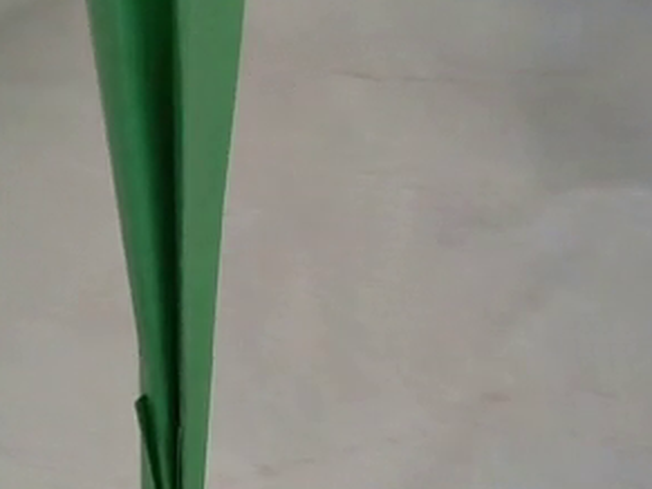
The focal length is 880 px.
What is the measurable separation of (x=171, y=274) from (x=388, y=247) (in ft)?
0.735

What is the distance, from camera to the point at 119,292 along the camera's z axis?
0.800 feet

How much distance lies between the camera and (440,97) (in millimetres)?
314

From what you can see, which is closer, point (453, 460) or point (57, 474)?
point (57, 474)

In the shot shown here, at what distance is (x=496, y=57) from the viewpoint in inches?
13.01

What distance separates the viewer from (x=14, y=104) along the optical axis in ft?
0.744

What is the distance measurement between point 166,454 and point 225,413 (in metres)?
0.189

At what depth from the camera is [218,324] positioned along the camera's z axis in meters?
0.263

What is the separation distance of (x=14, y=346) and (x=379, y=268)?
0.125 m

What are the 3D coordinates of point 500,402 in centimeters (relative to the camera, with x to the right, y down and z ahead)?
(6.1, 5.7, 32.9)

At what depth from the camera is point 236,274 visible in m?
0.266

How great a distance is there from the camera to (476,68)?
325 mm

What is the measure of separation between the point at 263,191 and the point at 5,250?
0.083 m

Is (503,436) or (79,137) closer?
(79,137)

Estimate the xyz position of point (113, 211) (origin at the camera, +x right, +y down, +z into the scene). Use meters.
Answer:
(-0.060, -0.009, 0.243)

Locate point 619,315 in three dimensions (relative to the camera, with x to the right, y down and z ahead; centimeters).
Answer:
(11.2, 2.8, 36.7)

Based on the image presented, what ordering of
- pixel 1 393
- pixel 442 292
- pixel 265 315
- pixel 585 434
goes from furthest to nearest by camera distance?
1. pixel 585 434
2. pixel 442 292
3. pixel 265 315
4. pixel 1 393

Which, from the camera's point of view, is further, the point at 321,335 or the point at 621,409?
the point at 621,409

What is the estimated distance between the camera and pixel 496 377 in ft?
1.077

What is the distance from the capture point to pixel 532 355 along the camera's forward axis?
0.338 m

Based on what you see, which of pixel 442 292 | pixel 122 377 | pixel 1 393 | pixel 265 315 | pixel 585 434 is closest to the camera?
pixel 1 393

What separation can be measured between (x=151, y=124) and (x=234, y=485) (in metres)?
0.205

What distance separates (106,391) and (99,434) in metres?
0.012
